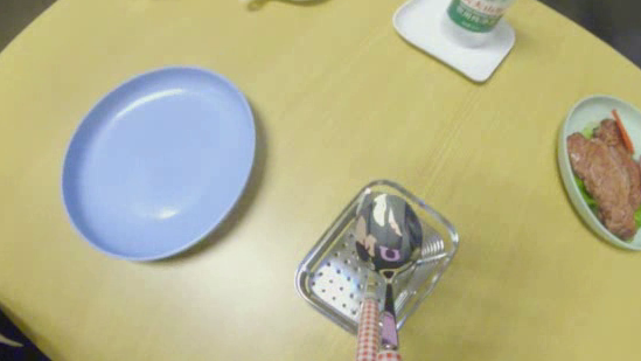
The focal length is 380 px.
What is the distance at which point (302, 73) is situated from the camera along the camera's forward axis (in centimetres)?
41.0

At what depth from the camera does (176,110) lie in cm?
38.1

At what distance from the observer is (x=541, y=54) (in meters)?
0.426

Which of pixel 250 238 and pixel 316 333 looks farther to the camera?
pixel 250 238

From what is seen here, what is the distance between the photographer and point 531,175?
36.6 centimetres

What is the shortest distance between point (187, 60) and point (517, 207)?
41.9 cm

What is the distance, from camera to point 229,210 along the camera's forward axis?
1.076 ft

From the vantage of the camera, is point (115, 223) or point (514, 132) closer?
point (115, 223)

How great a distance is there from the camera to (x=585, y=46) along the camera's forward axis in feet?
1.440

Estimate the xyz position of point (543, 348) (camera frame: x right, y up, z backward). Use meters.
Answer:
(0.220, -0.189, -0.299)

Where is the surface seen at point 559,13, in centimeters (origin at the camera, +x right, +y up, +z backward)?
(37.1, 35.0, -49.7)

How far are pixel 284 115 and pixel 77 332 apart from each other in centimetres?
34.5

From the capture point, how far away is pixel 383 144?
1.243 feet

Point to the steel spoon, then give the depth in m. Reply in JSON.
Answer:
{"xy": [388, 234], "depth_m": 0.216}

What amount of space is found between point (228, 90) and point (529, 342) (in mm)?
421

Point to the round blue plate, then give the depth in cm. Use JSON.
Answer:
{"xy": [159, 164], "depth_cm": 36.8}

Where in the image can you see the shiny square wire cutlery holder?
(329, 279)

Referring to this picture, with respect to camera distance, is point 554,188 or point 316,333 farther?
point 554,188

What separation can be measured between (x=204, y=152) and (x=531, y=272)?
1.160 ft

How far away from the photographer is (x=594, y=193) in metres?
0.327

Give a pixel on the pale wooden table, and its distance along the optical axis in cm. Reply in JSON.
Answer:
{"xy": [540, 326], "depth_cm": 30.8}
